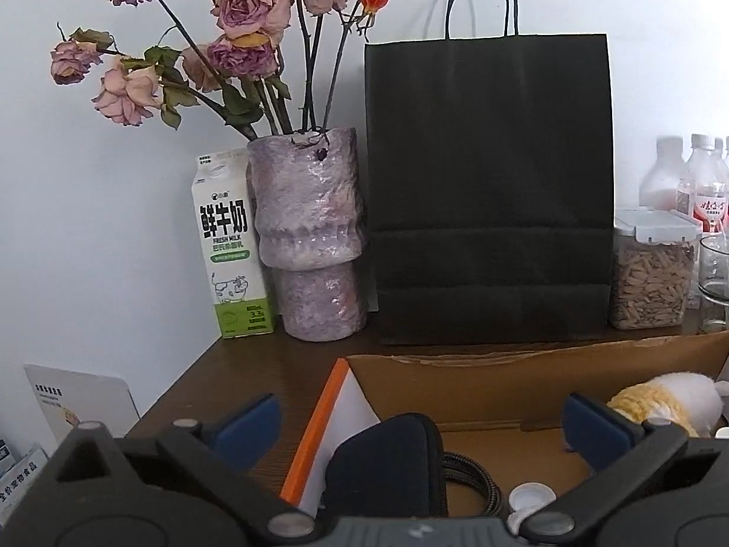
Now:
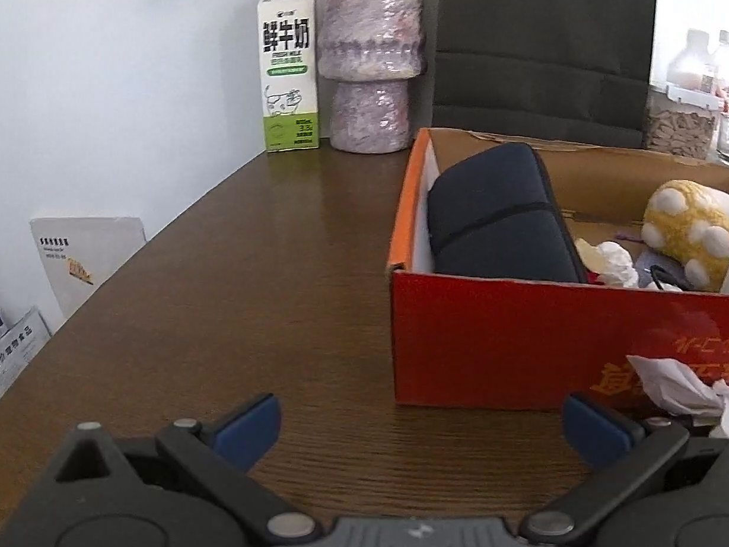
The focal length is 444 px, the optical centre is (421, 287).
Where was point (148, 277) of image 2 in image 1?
hidden
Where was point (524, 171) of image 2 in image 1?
[407, 468]
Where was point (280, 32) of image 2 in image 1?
[217, 216]
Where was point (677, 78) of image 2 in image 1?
[651, 199]
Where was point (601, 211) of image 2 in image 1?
[552, 415]
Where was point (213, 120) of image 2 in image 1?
[177, 292]
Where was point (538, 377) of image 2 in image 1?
out of view
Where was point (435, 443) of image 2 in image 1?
out of view
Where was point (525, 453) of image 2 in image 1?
out of view
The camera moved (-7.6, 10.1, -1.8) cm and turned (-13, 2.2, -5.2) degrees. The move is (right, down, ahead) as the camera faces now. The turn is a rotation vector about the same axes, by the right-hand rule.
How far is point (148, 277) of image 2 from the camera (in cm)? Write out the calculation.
In image 1: hidden, so can't triangulate
Depth by eye ≈ 28.6 cm
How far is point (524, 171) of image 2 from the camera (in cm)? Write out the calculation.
In image 1: (407, 468)
Lens distortion: too large to triangulate
Depth by eye ≈ 23.1 cm
